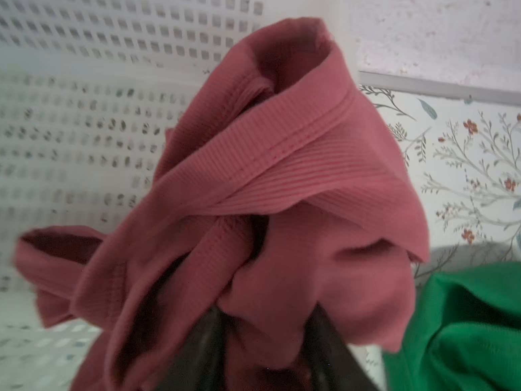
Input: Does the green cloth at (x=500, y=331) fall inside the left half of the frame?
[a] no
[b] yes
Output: a
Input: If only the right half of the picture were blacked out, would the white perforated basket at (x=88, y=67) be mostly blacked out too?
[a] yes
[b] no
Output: b
